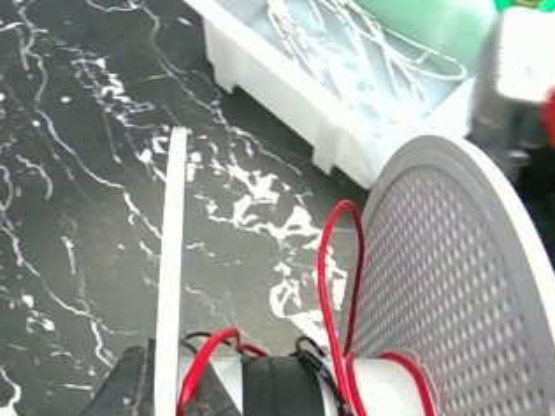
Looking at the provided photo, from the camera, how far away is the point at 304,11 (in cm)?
55.1

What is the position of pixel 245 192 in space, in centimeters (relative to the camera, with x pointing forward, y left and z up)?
(50.5, 2.3, 1.0)

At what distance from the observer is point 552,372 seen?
0.12 m

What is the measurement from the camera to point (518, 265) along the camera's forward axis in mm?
140

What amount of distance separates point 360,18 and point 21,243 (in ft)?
0.92

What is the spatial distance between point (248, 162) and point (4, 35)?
20.7cm

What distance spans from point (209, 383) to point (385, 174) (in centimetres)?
11.4

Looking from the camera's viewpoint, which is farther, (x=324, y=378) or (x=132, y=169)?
(x=132, y=169)

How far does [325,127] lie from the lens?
46.1 centimetres

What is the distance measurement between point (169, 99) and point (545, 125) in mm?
332

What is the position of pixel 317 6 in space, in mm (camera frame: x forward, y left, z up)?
(552, -25, 140)

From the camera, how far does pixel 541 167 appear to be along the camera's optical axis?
0.845 feet

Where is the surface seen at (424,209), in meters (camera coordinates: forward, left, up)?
(0.192, -0.035, -0.001)

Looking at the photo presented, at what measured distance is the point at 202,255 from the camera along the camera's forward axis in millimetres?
488

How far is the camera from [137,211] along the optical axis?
0.50m

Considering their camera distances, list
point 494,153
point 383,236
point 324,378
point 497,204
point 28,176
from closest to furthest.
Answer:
point 497,204 < point 324,378 < point 383,236 < point 494,153 < point 28,176

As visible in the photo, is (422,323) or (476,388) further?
(422,323)

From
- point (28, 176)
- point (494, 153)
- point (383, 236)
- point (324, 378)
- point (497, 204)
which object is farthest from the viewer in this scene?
point (28, 176)

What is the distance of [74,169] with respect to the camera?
509 millimetres

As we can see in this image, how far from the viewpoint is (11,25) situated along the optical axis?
551 millimetres

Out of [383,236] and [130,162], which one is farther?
[130,162]

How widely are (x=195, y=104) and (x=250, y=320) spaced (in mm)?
157

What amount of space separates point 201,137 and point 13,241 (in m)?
0.14
